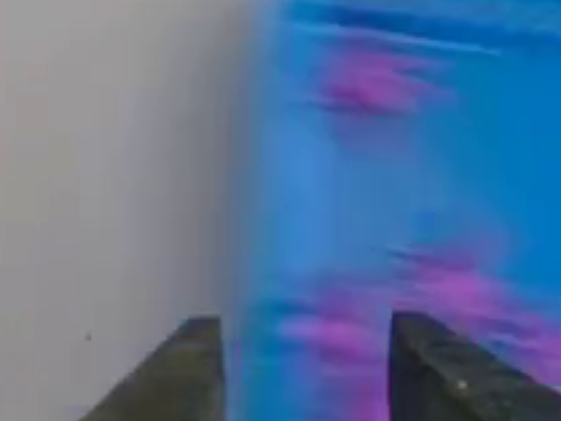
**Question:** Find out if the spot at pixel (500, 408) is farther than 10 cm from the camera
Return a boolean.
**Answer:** false

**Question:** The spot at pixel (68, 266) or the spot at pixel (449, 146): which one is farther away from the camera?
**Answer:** the spot at pixel (449, 146)

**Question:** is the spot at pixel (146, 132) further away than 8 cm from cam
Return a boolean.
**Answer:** true

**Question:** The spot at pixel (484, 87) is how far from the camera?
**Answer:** roughly 21.0 cm

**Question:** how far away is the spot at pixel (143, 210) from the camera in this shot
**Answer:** roughly 18.5 cm

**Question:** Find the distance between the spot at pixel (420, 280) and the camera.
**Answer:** roughly 20.1 cm

